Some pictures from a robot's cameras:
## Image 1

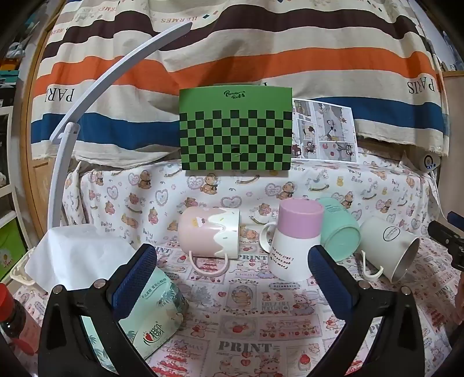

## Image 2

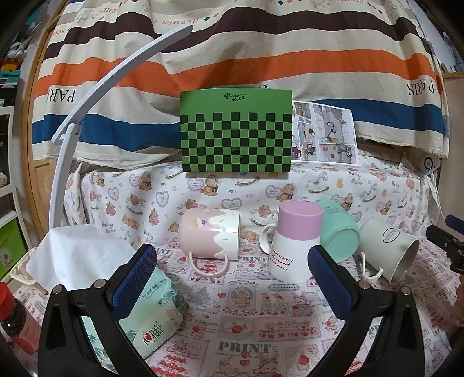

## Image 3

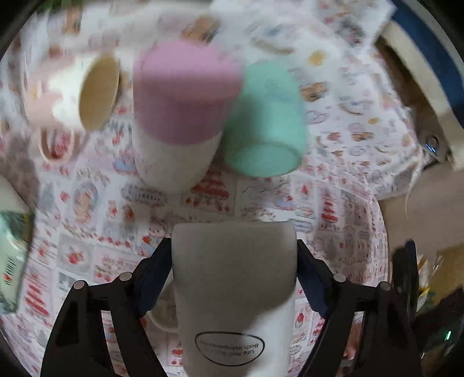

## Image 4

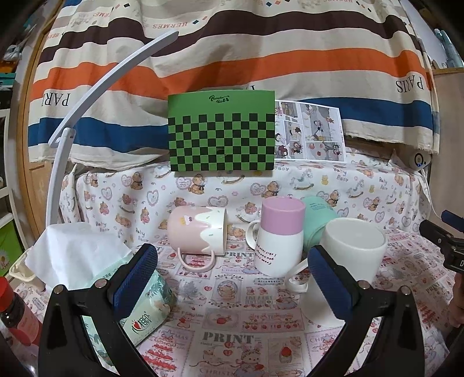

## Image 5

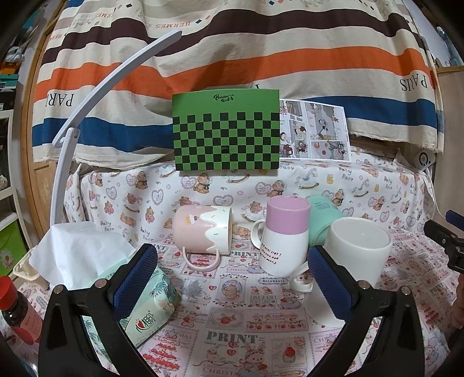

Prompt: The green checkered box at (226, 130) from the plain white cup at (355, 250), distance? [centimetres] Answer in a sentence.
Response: That's roughly 24 cm.

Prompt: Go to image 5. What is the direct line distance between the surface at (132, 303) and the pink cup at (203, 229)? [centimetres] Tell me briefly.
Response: About 20 cm, straight-line.

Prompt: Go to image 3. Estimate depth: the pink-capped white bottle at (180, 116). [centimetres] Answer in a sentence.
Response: The camera is 8 cm from the pink-capped white bottle at (180, 116).

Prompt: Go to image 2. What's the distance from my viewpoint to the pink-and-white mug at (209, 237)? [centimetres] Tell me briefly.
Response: 25 cm.

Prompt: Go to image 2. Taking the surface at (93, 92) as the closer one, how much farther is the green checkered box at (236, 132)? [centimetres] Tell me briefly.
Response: Roughly 13 cm.

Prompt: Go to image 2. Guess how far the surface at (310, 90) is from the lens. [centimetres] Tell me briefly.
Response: 36 cm or so.

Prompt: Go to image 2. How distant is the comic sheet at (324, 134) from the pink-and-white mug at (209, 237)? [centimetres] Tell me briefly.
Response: Just about 35 cm.

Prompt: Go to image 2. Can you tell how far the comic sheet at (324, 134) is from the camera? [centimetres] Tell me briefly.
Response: Estimated at 37 cm.

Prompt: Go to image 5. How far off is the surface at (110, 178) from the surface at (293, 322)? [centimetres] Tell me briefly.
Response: Straight line: 42 cm.

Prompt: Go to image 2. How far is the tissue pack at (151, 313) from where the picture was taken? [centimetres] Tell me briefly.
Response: Roughly 13 cm.

